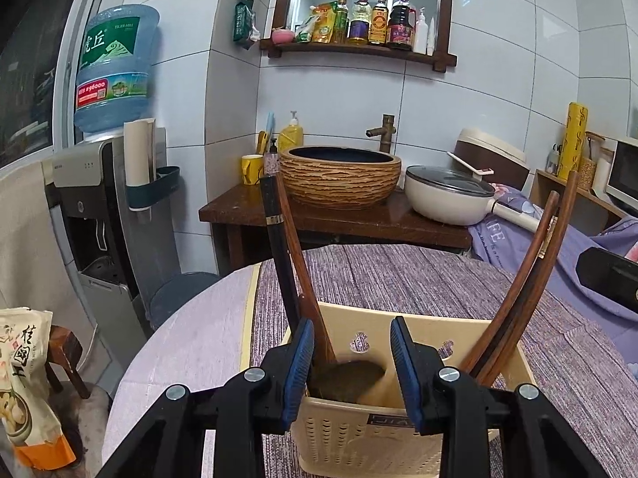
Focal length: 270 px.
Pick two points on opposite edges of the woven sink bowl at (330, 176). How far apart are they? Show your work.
Actual span ~ 33.3 cm
Edge pixels: (282, 172), (396, 183)
Span in the image = sqrt((396 - 282)**2 + (183 - 172)**2) = 115 px
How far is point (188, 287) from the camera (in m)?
0.776
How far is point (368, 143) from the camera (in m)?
1.041
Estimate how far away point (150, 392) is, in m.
0.215
